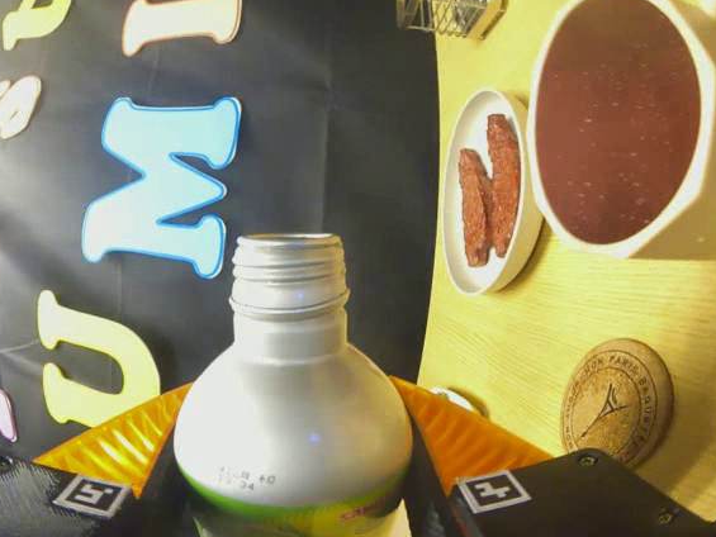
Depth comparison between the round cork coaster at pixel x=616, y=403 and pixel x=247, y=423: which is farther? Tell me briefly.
The round cork coaster at pixel x=616, y=403 is deeper.

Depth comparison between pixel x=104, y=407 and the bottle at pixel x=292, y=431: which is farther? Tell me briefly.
Pixel x=104, y=407 is deeper.

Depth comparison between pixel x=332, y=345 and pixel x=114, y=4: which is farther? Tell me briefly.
Pixel x=114, y=4 is deeper.

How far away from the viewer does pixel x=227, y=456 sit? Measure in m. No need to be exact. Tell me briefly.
0.09 metres from the camera.

